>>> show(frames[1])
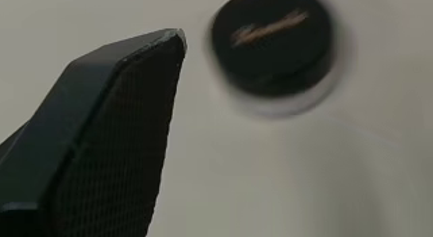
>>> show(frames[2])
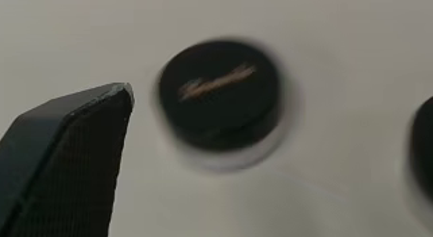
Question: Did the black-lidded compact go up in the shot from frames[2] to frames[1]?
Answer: Yes

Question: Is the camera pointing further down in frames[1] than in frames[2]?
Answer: Yes

